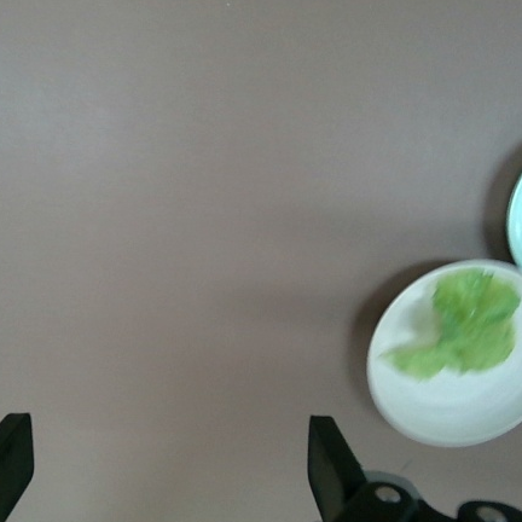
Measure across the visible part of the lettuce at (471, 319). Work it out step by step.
Real size ≈ 13.5 cm
Endpoints: (432, 376), (500, 280)
Apparent size = √((500 - 432)² + (376 - 280)²) = 118 px
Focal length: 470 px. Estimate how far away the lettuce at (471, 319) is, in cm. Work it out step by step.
Distance from the camera = focal length × real size / apparent size = 470 × 13.5 / 118 = 53.8 cm
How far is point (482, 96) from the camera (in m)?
0.51
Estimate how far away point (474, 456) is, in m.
0.60
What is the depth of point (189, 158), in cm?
51.9
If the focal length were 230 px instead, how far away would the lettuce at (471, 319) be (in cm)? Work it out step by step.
Distance from the camera = focal length × real size / apparent size = 230 × 13.5 / 118 = 26.3 cm
